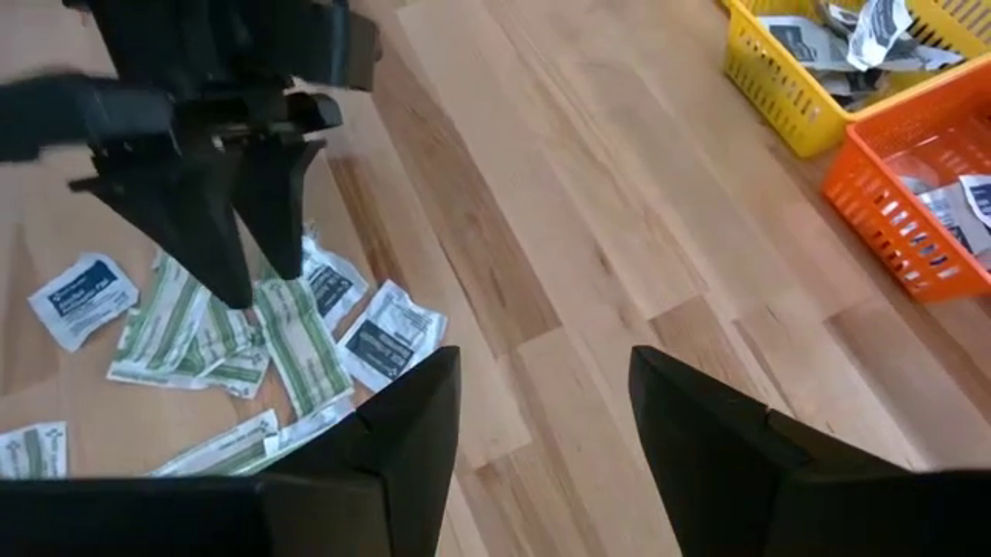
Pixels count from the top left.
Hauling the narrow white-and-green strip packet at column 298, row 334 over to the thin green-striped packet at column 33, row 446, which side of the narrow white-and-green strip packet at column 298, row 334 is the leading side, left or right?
Left

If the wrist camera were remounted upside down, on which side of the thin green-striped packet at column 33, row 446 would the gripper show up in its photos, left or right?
Left

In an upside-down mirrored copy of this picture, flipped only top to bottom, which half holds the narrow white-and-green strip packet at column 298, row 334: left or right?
Left

